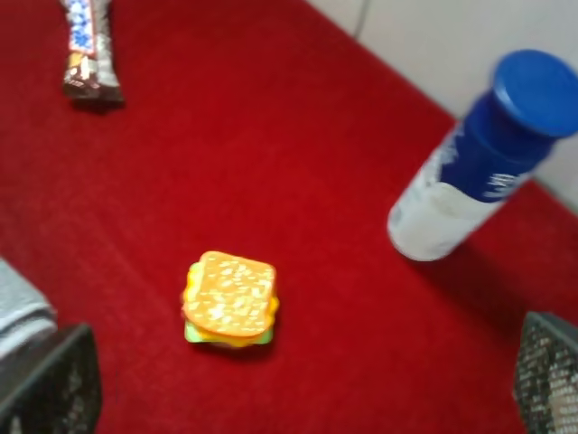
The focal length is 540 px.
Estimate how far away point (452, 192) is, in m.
0.318
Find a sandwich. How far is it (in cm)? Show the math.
Location: (229, 297)
Edge pixels: (184, 294), (277, 306)
Size in pixels = √((277 − 184)² + (306 − 294)²) = 94 px
Real size ≈ 5.9 cm
Distance = focal length × real size / size in pixels = 540 × 5.9 / 94 = 33.9 cm
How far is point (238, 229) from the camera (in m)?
0.387
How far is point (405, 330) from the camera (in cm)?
37.4
